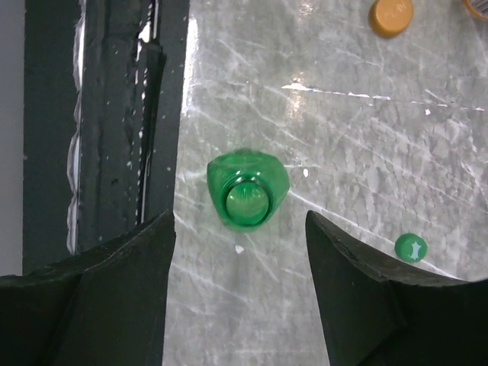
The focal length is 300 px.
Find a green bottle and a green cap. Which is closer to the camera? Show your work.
Green bottle: at (248, 182), depth: about 17.3 cm
Green cap: at (410, 247), depth: about 31.2 cm
Comparison: 17.3 < 31.2
Closer to the camera: green bottle
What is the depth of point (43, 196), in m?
0.303
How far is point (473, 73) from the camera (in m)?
0.309
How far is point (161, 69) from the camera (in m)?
0.303
